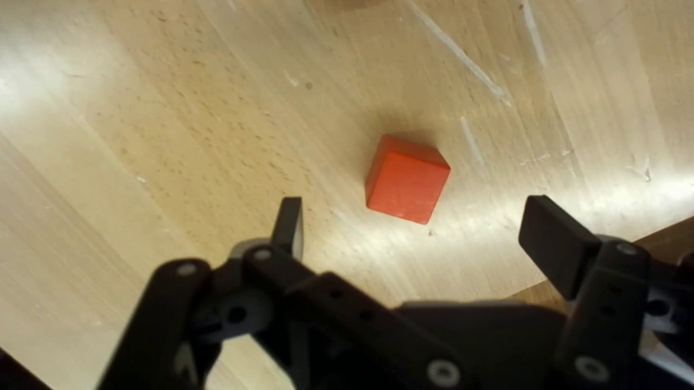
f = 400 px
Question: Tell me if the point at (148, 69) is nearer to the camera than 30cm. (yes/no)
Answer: Yes.

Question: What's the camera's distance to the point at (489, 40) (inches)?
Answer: Roughly 7.5in.

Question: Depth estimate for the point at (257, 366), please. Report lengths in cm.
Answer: Roughly 28.0cm.

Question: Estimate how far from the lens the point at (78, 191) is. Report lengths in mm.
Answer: Roughly 226mm.

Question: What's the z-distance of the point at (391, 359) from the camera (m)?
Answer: Roughly 0.070m.

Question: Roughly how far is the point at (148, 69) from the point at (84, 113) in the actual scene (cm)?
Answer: Roughly 4.4cm.

